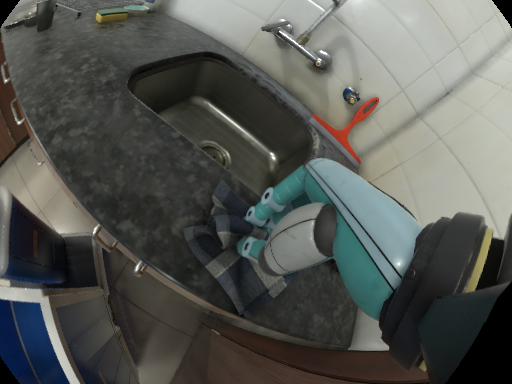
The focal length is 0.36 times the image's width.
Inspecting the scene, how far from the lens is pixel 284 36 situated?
36.3 cm

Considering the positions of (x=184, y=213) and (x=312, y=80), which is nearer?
(x=184, y=213)

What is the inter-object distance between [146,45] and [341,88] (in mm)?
556

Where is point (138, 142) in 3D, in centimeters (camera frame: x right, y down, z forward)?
(-14.3, -6.0, 18.6)

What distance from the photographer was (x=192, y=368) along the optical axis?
1.623 feet

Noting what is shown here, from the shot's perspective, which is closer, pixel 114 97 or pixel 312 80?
pixel 114 97

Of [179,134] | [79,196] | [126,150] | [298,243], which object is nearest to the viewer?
[298,243]

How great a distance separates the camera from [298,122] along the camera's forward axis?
0.502 metres

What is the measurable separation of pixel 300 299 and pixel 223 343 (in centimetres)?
54.4

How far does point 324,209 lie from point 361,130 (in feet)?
1.948

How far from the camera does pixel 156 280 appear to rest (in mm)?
767

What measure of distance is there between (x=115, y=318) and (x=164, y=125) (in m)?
0.953

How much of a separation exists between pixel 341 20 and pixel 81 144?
647 millimetres

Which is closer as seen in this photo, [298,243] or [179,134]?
[298,243]

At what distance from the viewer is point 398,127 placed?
46.2 centimetres

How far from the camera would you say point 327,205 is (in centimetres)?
9.5

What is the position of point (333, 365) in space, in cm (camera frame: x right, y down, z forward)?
(14.0, 31.3, 20.2)

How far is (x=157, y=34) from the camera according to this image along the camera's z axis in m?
0.315

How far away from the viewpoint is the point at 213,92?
0.514 meters

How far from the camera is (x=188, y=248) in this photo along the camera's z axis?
171 millimetres

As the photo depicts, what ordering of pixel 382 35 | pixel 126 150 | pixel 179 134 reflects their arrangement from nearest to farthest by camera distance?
1. pixel 126 150
2. pixel 179 134
3. pixel 382 35

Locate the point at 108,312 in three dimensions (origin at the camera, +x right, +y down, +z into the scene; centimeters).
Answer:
(-57.1, 46.7, 43.4)

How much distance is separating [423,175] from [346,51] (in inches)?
15.87
